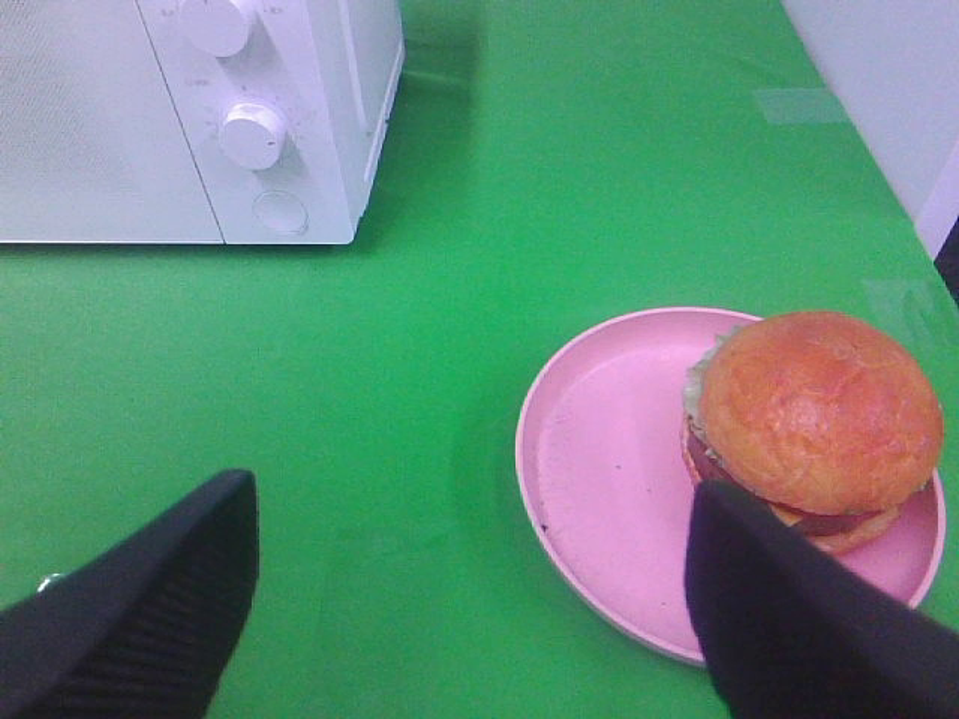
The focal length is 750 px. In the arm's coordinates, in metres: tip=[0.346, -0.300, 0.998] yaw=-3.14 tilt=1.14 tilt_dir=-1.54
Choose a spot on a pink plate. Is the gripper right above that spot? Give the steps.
Pink plate: pixel (600, 466)
Spot straight below the gripper: below the image
Error right in the image ≈ 0.061 m
Error up in the image ≈ 0.170 m
Image right, in the arm's axes = (cos(yaw), sin(yaw)) = (cos(-3.14), sin(-3.14)) = (-1.000, -0.002)
Image up, in the arm's axes = (-sin(yaw), cos(yaw)) = (0.002, -1.000)
Move = error right × image right + error up × image up = 0.061 × (-1.000, -0.002) + 0.170 × (0.002, -1.000) = (-0.061, -0.170) m
Target = tip + move = (0.346, -0.300) + (-0.061, -0.170) = (0.285, -0.470) m
Length of the move = √((-0.061)² + (-0.170)²) = 0.181 m
Lined up (within 0.02 m)? 0.181 ≥ 0.02, so no
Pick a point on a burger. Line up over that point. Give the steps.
Burger: pixel (809, 412)
Spot straight below the gripper: below the image
Error right in the image ≈ 0.133 m
Error up in the image ≈ 0.130 m
Image right, in the arm's axes = (cos(yaw), sin(yaw)) = (cos(-3.14), sin(-3.14)) = (-1.000, -0.002)
Image up, in the arm's axes = (-sin(yaw), cos(yaw)) = (0.002, -1.000)
Move = error right × image right + error up × image up = 0.133 × (-1.000, -0.002) + 0.130 × (0.002, -1.000) = (-0.133, -0.130) m
Target = tip + move = (0.346, -0.300) + (-0.133, -0.130) = (0.213, -0.430) m
Length of the move = √((-0.133)² + (-0.130)²) = 0.186 m
Lined up before the move (within 0.02 m)? 0.186 ≥ 0.02, so no
